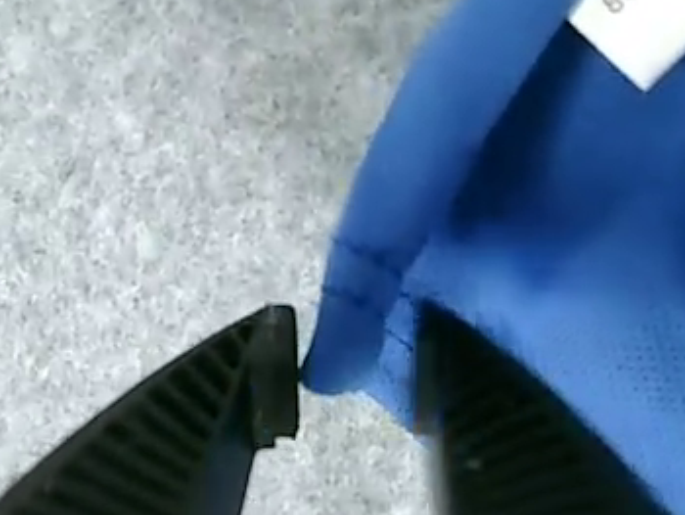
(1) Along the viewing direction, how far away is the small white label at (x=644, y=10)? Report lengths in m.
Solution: Roughly 0.119 m from the viewpoint.
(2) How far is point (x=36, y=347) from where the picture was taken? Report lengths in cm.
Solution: Close to 18.1 cm.
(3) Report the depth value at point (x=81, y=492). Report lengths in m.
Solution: It's 0.093 m away.
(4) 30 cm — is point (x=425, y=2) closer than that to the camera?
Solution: yes
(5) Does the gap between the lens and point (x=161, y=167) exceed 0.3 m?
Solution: no
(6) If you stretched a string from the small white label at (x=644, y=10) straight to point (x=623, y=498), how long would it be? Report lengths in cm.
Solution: 6.4 cm
